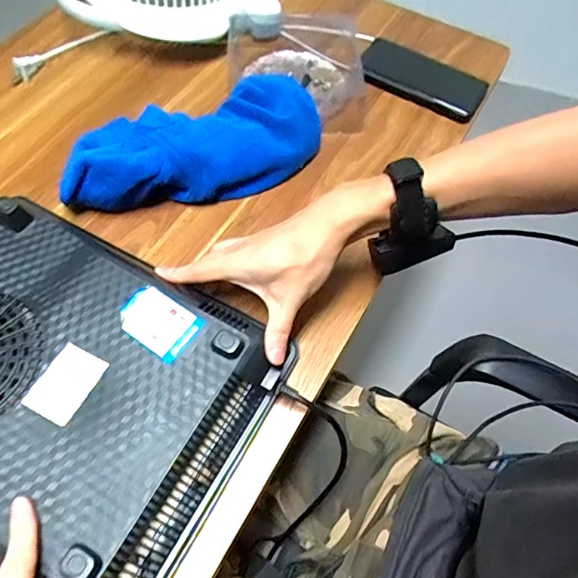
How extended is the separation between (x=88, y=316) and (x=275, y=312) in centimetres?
15.8

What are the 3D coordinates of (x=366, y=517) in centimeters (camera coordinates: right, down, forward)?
(8.7, 25.6, 55.0)

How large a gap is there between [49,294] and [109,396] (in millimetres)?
115

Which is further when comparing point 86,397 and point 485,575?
point 86,397

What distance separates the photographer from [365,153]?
59.3 cm

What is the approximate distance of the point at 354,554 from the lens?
50.8cm

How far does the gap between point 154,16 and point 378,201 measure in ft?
1.466

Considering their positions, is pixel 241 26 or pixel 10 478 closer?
pixel 10 478

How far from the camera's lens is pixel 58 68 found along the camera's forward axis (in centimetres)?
64.8

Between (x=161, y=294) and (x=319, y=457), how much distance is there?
0.861 ft

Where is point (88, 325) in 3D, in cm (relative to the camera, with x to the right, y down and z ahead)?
(-16.7, 3.1, 40.9)

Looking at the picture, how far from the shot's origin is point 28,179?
56.8cm

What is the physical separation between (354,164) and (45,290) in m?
0.364

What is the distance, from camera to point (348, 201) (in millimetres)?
387

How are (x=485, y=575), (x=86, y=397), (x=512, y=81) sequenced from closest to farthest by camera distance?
(x=485, y=575) < (x=86, y=397) < (x=512, y=81)

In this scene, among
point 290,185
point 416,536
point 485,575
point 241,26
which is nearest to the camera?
point 485,575

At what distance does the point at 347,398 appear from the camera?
2.058 ft

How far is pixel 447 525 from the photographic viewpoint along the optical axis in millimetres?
504

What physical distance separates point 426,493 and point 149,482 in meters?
0.315

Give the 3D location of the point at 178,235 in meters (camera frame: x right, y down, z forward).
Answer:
(-0.119, -0.058, 0.528)

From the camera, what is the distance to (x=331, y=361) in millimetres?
471

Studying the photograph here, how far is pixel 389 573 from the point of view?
19.46 inches

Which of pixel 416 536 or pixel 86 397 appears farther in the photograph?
pixel 416 536
